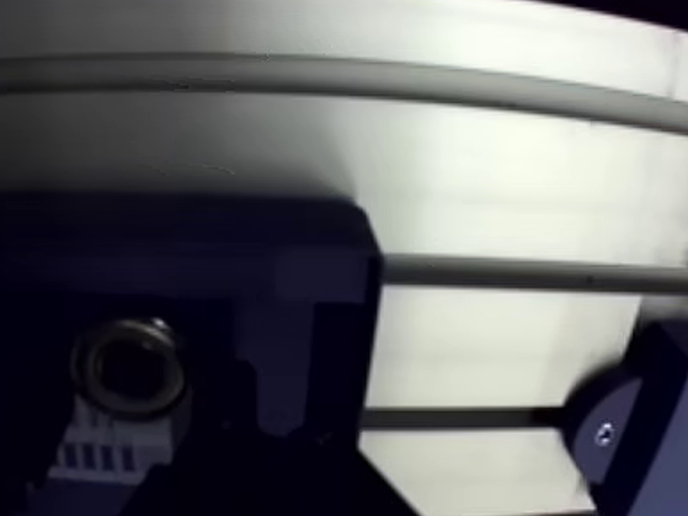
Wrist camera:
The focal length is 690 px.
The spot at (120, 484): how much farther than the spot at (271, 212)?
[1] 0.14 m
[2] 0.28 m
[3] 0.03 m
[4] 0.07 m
[3] 0.03 m
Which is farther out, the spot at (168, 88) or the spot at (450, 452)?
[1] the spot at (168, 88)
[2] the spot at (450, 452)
[2] the spot at (450, 452)
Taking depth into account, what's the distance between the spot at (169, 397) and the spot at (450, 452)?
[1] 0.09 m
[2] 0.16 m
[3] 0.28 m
[1] 0.09 m
